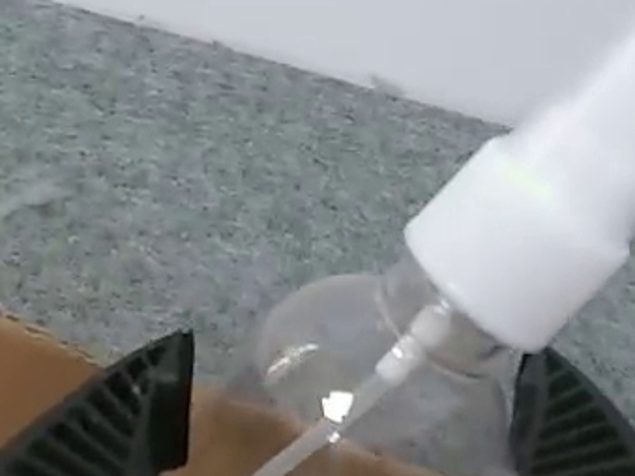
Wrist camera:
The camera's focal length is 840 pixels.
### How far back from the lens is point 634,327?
Looks like 27.4 centimeters.

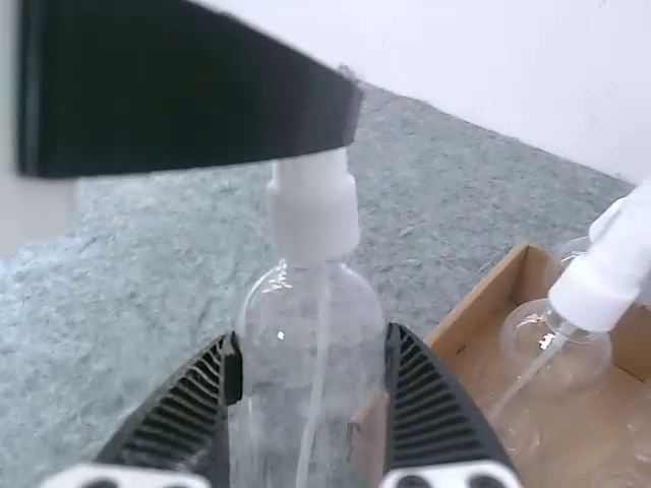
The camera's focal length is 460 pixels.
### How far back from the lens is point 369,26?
Looks like 58.8 centimeters.

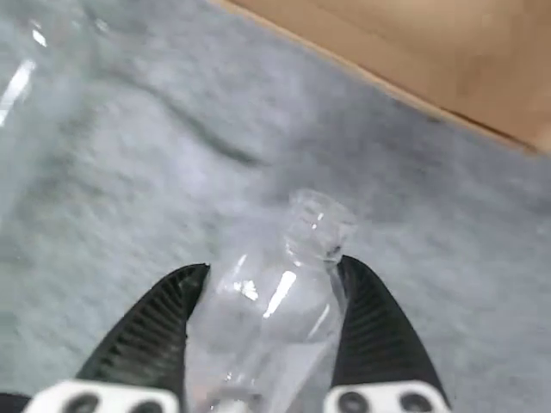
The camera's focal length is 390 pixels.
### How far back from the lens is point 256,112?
Looks like 14.5 centimeters.

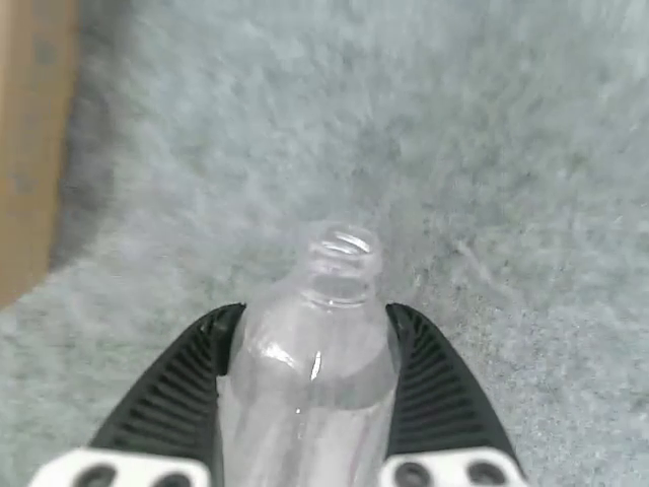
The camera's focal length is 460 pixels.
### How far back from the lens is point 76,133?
Looks like 19.3 centimeters.

